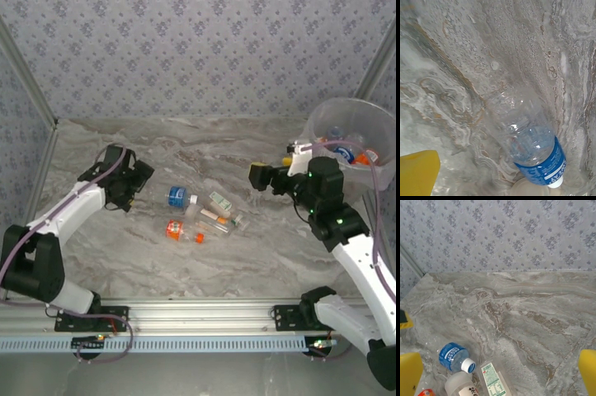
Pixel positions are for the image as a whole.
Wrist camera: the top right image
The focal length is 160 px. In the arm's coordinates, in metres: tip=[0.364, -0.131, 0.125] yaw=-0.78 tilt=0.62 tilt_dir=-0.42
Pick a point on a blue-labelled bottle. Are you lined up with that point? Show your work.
Blue-labelled bottle: pixel (538, 155)
Spot straight below the gripper: (464, 109)
Error right in the image ≈ 0.063 m
Error up in the image ≈ -0.049 m
Image right, in the arm's axes = (cos(yaw), sin(yaw)) = (cos(-0.78), sin(-0.78)) = (0.711, -0.703)
Image up, in the arm's axes = (-sin(yaw), cos(yaw)) = (0.703, 0.711)
Move = error right × image right + error up × image up = 0.063 × (0.711, -0.703) + (-0.049) × (0.703, 0.711) = (0.010, -0.079) m
Target = tip + move = (0.364, -0.131) + (0.010, -0.079) = (0.374, -0.210) m
Distance to move = √(0.010² + (-0.079)²) = 0.080 m
Lined up (within 0.02 m)? 0.080 ≥ 0.02, so no
